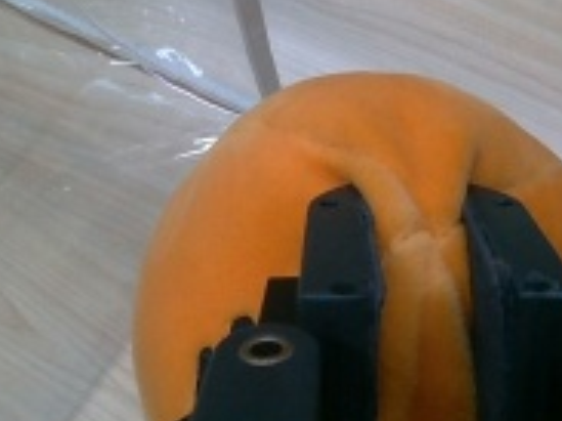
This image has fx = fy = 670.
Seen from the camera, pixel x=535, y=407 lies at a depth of 7.5 cm.
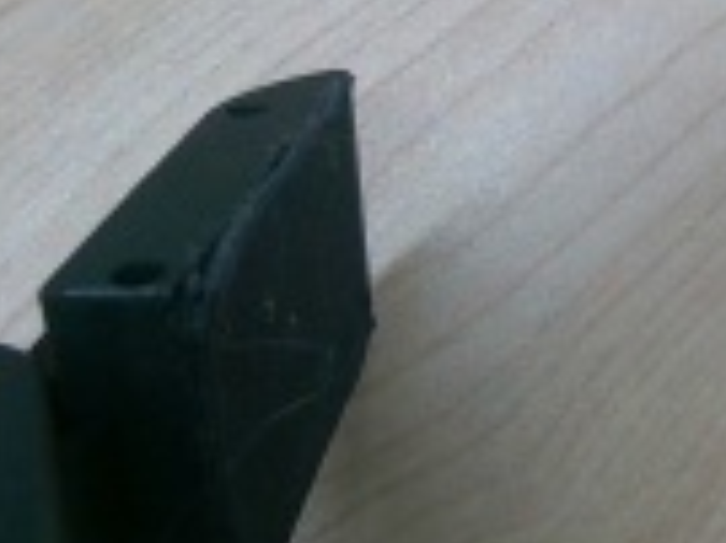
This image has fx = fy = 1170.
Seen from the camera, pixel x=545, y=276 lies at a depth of 10.7 cm.
